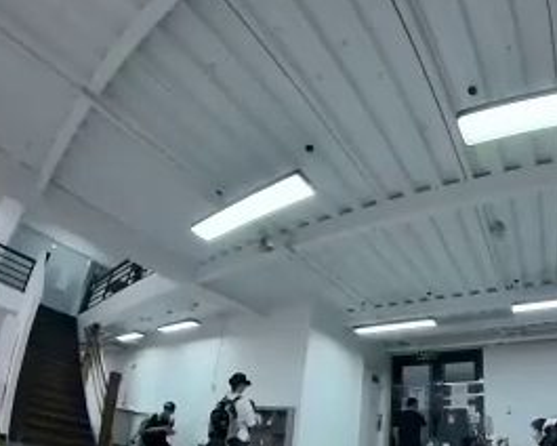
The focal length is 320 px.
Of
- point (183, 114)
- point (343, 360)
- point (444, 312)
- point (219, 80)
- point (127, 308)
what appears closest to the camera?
point (219, 80)

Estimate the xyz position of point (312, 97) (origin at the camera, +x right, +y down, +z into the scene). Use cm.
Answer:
(18.3, -83.0, 223.5)

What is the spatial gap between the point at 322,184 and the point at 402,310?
8.003 feet

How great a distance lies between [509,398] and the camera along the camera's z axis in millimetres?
3122

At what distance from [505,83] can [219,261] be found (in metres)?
3.434

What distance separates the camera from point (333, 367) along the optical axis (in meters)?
4.158

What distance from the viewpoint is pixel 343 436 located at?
3.769 meters

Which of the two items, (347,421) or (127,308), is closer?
(347,421)

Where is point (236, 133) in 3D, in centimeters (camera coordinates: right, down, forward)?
(-32.4, -66.5, 262.8)

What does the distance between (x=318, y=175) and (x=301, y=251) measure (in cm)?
118.0

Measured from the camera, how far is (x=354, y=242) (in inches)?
133.74

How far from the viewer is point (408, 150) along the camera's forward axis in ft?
7.571

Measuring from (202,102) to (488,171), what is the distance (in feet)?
6.995

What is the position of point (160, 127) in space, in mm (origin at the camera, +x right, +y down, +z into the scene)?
(-920, -755, 2725)

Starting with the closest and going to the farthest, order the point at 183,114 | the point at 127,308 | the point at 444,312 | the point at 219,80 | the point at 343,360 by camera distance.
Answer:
1. the point at 219,80
2. the point at 183,114
3. the point at 444,312
4. the point at 343,360
5. the point at 127,308

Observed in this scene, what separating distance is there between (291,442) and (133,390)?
4.591m

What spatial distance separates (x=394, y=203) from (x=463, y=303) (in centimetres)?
204.5

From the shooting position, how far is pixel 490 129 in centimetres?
152.1

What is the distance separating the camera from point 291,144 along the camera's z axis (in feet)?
8.455

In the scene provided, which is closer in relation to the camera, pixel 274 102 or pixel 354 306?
pixel 274 102

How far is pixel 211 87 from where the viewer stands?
2.356 metres

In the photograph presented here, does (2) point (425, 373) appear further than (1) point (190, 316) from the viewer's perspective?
No

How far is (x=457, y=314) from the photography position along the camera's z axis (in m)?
3.881
